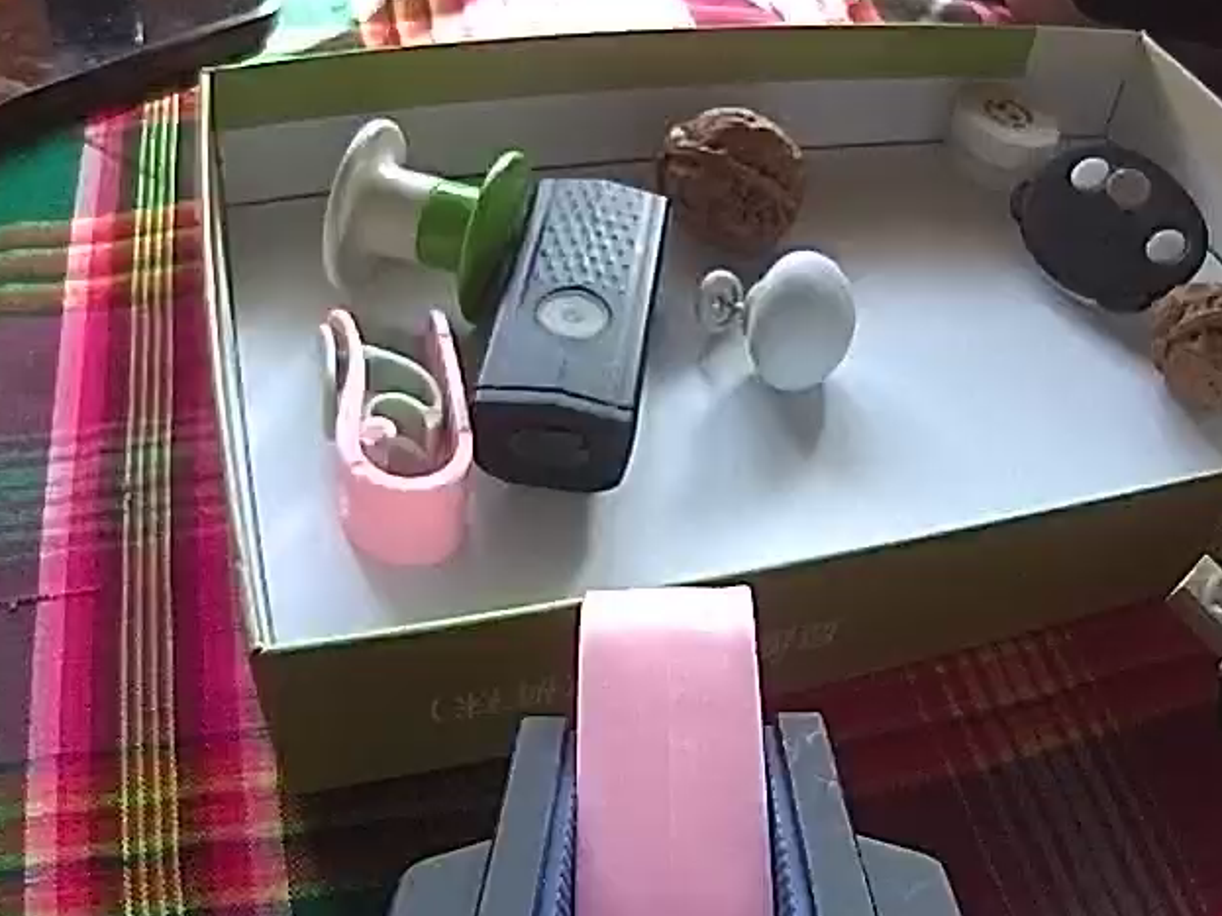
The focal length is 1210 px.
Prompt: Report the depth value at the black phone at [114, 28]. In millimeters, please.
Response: 286 millimeters

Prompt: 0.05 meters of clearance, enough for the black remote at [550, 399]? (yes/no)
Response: yes

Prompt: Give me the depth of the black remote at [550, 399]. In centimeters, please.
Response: 19.0 centimeters

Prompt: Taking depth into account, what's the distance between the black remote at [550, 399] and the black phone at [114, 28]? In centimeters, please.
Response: 19.1 centimeters

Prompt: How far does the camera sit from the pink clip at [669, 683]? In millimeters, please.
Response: 114 millimeters

